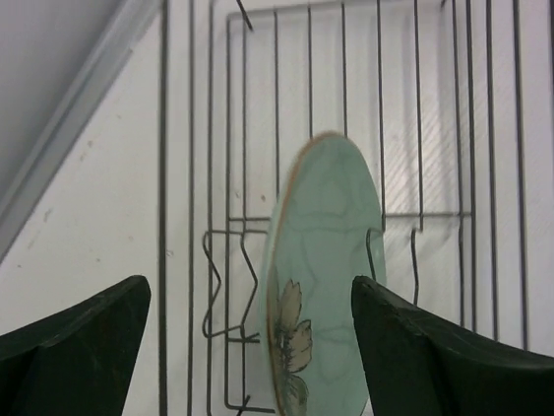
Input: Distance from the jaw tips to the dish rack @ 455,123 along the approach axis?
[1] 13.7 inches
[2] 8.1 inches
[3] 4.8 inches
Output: 2
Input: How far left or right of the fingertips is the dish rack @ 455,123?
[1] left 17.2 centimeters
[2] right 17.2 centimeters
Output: 2
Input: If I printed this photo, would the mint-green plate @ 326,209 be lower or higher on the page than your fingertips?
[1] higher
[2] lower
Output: 1
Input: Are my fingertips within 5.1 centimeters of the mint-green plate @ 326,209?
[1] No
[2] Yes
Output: 1
